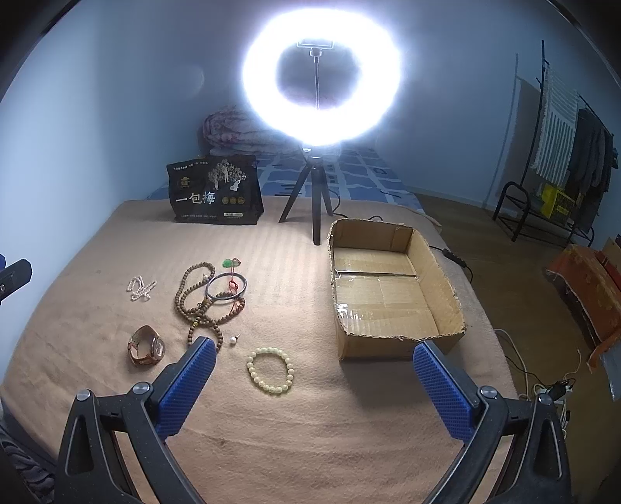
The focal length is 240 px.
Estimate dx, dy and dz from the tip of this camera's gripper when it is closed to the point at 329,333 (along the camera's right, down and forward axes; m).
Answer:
(0.023, 0.054, 0.194)

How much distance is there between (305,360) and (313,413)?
0.071 m

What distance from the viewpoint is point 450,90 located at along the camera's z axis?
1.163 metres

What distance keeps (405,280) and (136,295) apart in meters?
0.489

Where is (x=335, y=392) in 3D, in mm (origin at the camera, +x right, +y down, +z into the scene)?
(27, 147, 257)

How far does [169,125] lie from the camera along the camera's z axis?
760mm

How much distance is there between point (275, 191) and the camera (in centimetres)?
73.3

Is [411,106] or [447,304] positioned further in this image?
[411,106]

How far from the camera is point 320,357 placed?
0.962ft

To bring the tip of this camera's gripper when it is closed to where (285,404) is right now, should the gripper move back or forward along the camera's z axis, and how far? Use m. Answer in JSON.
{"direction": "forward", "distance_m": 0.113}

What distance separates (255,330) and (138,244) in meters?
0.396

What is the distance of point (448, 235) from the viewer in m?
1.262

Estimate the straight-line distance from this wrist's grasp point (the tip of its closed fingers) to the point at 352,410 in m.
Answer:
0.173

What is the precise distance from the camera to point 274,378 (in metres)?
0.268

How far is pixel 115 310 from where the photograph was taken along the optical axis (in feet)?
1.027

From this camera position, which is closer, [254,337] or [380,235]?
[254,337]

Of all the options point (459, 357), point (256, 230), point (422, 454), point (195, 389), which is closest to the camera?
point (195, 389)

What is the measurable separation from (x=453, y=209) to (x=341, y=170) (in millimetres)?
1167

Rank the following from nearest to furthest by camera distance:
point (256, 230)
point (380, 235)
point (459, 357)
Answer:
point (459, 357) < point (380, 235) < point (256, 230)

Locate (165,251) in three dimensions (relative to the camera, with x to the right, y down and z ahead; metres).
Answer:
(-0.318, -0.040, 0.447)

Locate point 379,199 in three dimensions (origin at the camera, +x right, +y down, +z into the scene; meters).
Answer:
(0.216, -0.228, 0.733)

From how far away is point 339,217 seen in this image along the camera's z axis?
0.587 metres

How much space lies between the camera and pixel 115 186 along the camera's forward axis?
0.554m

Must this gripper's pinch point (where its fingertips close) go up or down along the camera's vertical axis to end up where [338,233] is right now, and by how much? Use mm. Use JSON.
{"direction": "up", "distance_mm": 105}

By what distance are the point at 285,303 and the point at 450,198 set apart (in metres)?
1.959

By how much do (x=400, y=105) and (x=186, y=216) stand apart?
161.3cm

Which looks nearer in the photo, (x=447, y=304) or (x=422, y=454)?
(x=422, y=454)
